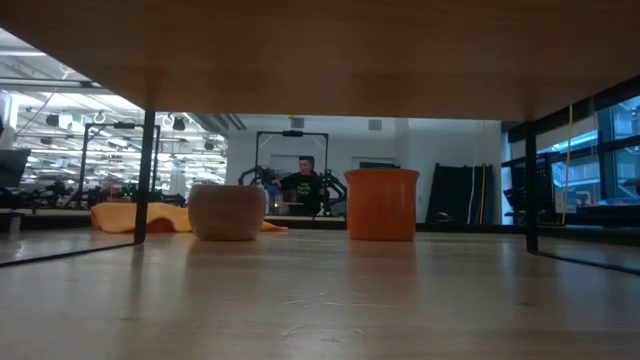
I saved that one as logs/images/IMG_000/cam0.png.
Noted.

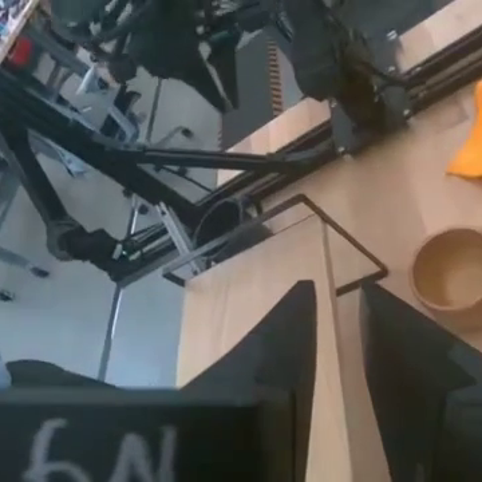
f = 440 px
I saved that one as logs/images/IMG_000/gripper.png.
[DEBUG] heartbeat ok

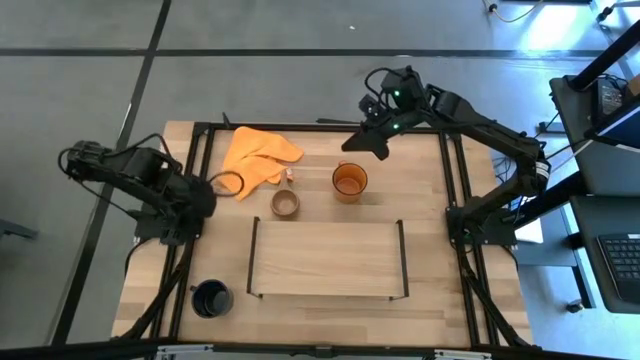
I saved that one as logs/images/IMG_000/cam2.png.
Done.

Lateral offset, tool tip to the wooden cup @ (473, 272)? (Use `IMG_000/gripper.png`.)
Something like 16.7 centimeters right.
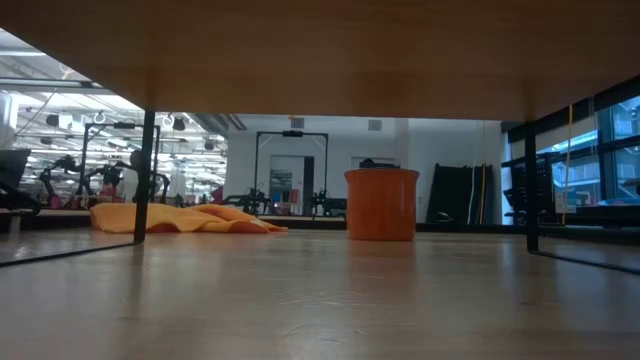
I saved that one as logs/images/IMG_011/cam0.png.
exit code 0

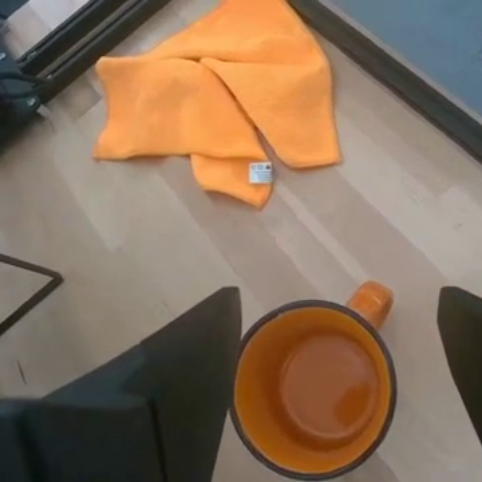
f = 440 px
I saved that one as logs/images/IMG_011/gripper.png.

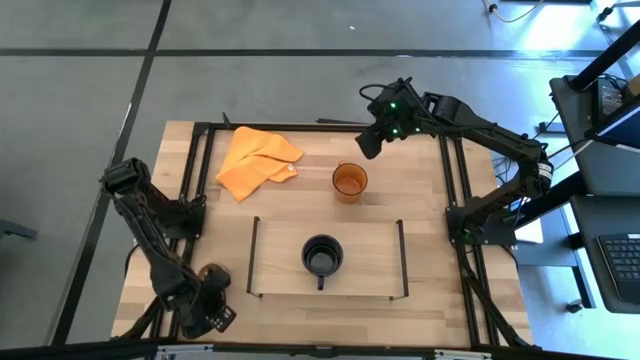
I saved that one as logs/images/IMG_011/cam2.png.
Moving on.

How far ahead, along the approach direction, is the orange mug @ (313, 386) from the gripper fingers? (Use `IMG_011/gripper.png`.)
19.9 centimeters ahead.
